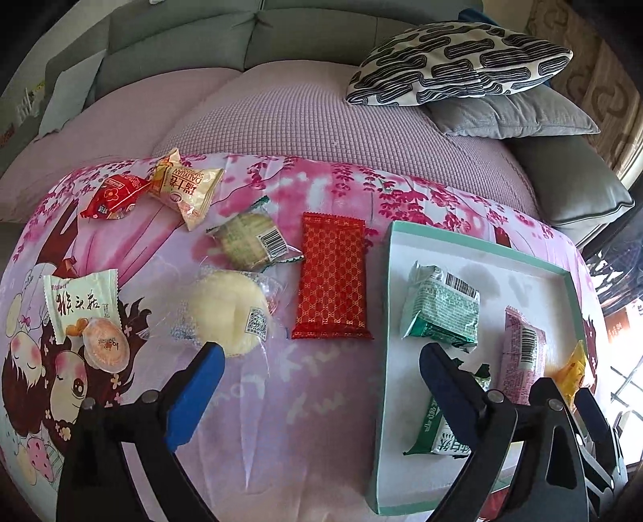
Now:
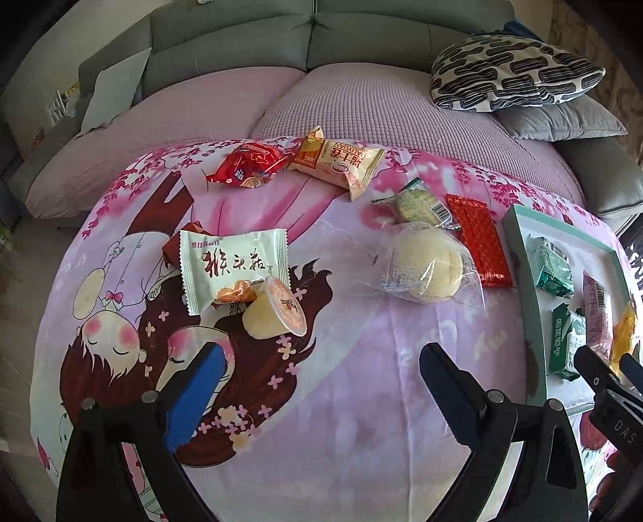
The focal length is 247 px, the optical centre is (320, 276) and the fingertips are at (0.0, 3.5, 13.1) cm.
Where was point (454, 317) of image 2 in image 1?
[265, 372]
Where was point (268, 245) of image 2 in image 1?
[104, 286]
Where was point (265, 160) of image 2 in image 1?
[117, 195]
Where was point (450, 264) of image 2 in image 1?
[234, 321]
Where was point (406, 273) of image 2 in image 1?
[190, 325]
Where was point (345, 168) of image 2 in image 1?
[178, 198]
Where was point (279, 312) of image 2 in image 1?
[91, 352]
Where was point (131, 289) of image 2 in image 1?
[34, 315]
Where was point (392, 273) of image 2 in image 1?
[181, 324]
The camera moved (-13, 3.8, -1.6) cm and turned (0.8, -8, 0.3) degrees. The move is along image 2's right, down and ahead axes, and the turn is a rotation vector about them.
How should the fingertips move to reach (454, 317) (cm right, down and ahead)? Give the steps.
Match in image 1: (265, 372)
Lens distortion: too large to triangulate
Depth ≈ 18.5 cm
Right of the camera ≈ 11.4 cm
Down from the camera ≈ 3.5 cm
From the fingertips = (right, down, depth) − fingertips = (11.4, 3.5, 18.5) − (0.0, 3.5, 13.1) = (11.4, 0.0, 5.4) cm
Between the fingers? no
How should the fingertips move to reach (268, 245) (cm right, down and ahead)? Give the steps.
Match in image 1: (104, 286)
Lens distortion: too large to triangulate
Depth ≈ 19.8 cm
Right of the camera = (x − centre x) × depth ÷ focal length = (268 − 320) × 19.8 ÷ 247 = -4.2 cm
Down from the camera = (y − centre y) × depth ÷ focal length = (245 − 276) × 19.8 ÷ 247 = -2.5 cm
From the fingertips = (right, down, depth) − fingertips = (-4.2, -2.5, 19.8) − (0.0, 3.5, 13.1) = (-4.2, -6.0, 6.7) cm
Between the fingers? no
